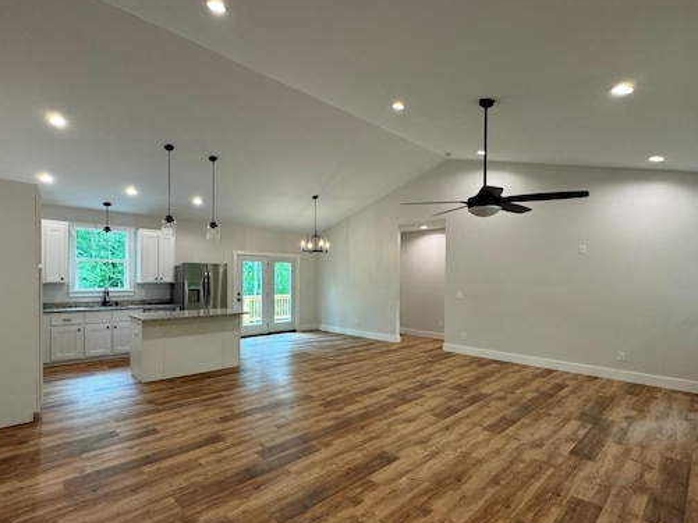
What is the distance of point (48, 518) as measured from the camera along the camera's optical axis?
79.8 inches

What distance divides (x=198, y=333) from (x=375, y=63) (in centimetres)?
429

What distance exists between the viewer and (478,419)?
3928mm

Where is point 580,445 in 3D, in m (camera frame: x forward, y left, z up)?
(3.41, -2.09, -1.70)

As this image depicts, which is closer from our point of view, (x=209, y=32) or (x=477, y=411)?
(x=209, y=32)

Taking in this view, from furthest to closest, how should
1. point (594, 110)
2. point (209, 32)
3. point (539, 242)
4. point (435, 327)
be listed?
point (435, 327) → point (539, 242) → point (594, 110) → point (209, 32)

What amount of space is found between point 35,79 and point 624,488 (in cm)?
639

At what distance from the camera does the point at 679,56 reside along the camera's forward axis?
264 centimetres

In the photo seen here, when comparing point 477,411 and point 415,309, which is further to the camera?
point 415,309

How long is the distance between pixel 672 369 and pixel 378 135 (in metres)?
5.43

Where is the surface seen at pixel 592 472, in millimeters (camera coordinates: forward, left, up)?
(2949, -1907, -1677)

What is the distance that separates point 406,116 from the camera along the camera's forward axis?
4.66m

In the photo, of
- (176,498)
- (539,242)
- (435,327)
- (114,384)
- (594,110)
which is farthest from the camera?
(435,327)

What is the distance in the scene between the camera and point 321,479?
2.61 m

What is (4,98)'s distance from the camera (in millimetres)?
3817

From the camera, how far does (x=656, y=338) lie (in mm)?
5536

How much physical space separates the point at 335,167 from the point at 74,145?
404cm

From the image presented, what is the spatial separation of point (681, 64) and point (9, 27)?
5.18 metres

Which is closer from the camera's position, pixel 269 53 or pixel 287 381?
pixel 269 53

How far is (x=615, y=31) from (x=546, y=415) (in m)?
3.58

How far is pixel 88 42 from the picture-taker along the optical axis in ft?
10.9

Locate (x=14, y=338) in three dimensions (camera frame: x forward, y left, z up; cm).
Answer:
(332, 329, -76)

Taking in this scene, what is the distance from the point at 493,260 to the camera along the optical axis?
7.04m
